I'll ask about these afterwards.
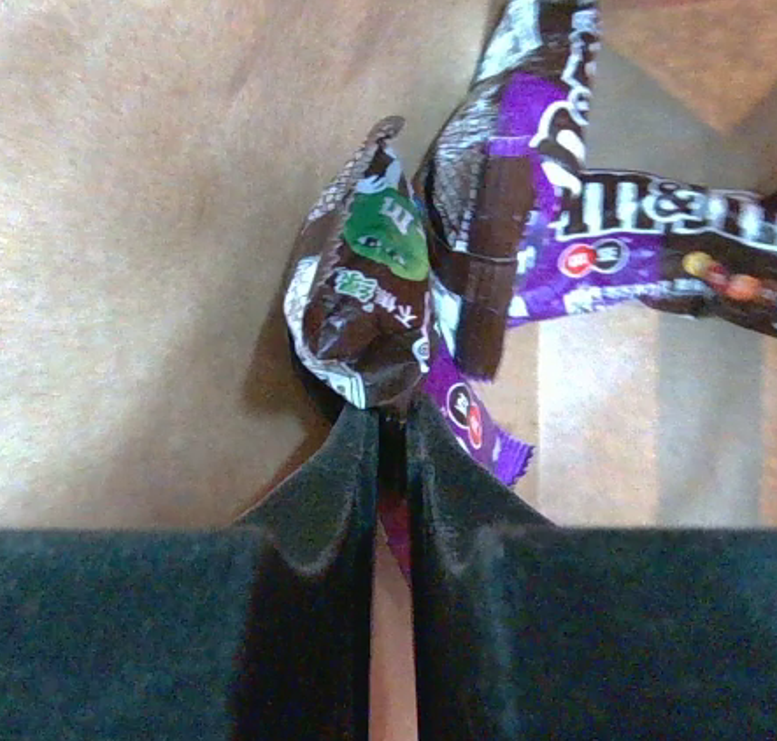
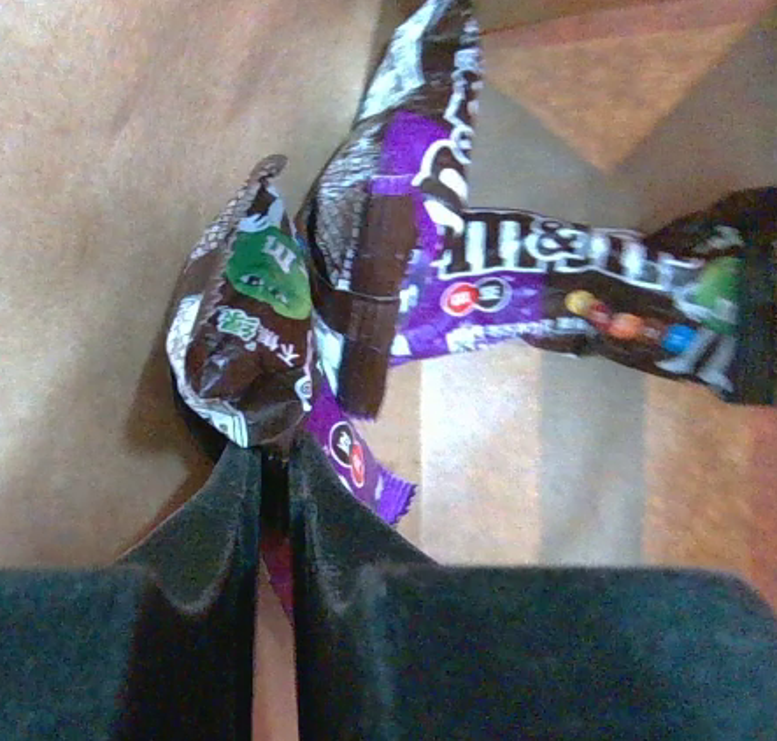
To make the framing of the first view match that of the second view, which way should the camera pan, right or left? right
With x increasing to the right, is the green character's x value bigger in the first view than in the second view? yes
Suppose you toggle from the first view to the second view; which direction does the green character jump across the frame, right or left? left
